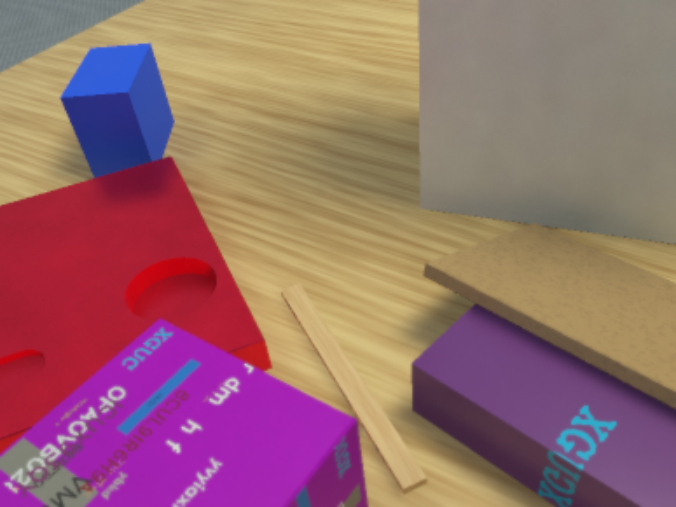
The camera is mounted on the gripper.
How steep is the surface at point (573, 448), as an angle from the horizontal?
0°
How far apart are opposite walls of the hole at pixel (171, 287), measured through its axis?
3.7 cm
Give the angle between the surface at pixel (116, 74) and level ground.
0°
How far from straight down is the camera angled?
51°
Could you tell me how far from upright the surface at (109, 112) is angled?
0°
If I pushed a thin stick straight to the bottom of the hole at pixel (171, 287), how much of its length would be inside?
0.9 cm
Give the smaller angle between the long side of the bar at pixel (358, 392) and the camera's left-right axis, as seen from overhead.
65°
